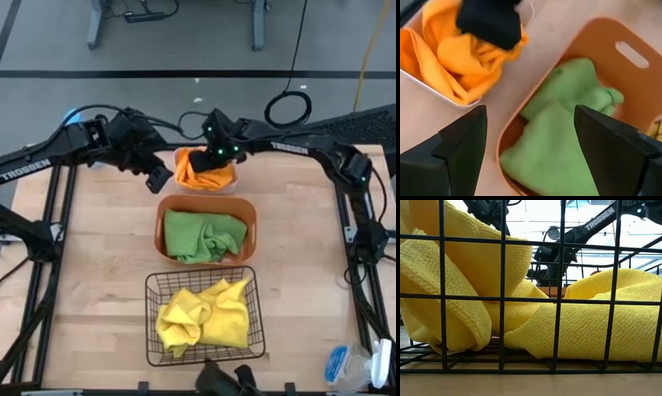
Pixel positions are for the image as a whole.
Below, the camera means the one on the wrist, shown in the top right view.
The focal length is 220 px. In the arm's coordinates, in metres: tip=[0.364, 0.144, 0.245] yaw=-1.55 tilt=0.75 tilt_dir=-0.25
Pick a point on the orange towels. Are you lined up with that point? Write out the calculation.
Orange towels: pixel (446, 56)
Going straight down, the gripper lands at: (479, 149)
Offset right in the picture ≈ -0.058 m
Offset up in the picture ≈ 0.107 m
Picture right, in the arm's axes = (cos(yaw), sin(yaw)) = (cos(-1.55), sin(-1.55)) = (0.021, -1.000)
Picture up, in the arm's axes = (-sin(yaw), cos(yaw)) = (1.000, 0.021)
Move = offset right * picture right + offset up * picture up = -0.058 * (0.021, -1.000) + 0.107 * (1.000, 0.021) = (0.106, 0.060) m
New position = tip + move = (0.364, 0.144) + (0.106, 0.060) = (0.470, 0.204) m
Length of the move = sqrt(0.106^2 + 0.060^2) = 0.122 m
Lined up (within 0.02 m)? 0.122 >= 0.02, so no
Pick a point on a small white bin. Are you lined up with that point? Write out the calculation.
Small white bin: pixel (410, 72)
Going straight down, the gripper lands at: (479, 149)
Offset right in the picture ≈ -0.102 m
Offset up in the picture ≈ 0.091 m
Picture right, in the arm's axes = (cos(yaw), sin(yaw)) = (cos(-1.55), sin(-1.55)) = (0.021, -1.000)
Picture up, in the arm's axes = (-sin(yaw), cos(yaw)) = (1.000, 0.021)
Move = offset right * picture right + offset up * picture up = -0.102 * (0.021, -1.000) + 0.091 * (1.000, 0.021) = (0.089, 0.104) m
New position = tip + move = (0.364, 0.144) + (0.089, 0.104) = (0.453, 0.248) m
Length of the move = sqrt(0.089^2 + 0.104^2) = 0.137 m
Lined up (within 0.02 m)? 0.137 >= 0.02, so no
